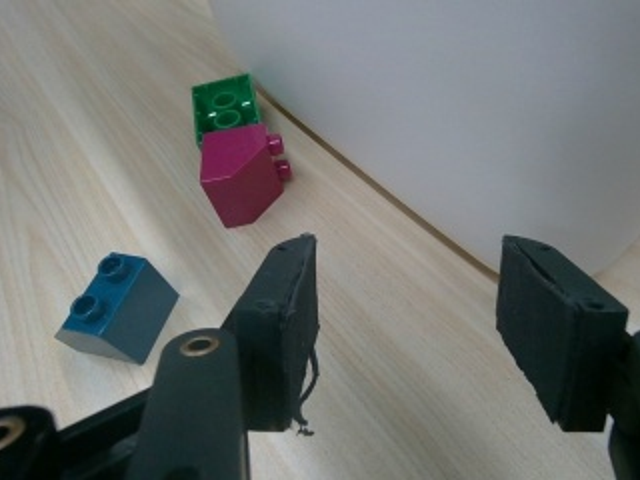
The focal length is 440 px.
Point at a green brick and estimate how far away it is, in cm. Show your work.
Pixel: (227, 109)
Opposite edges: (194, 116), (254, 101)
Apparent span = sqrt((254 - 194)**2 + (116 - 101)**2) = 62 px
True span ~ 3.2 cm
Depth = focal length * true span / apparent span = 440 * 3.2 / 62 = 22.7 cm
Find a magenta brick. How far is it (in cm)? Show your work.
Pixel: (243, 175)
Opposite edges: (230, 128), (257, 216)
Apparent span = sqrt((257 - 230)**2 + (216 - 128)**2) = 92 px
True span ~ 4.1 cm
Depth = focal length * true span / apparent span = 440 * 4.1 / 92 = 19.6 cm
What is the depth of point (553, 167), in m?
0.115
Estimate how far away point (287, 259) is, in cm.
9.2
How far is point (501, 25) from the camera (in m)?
0.097
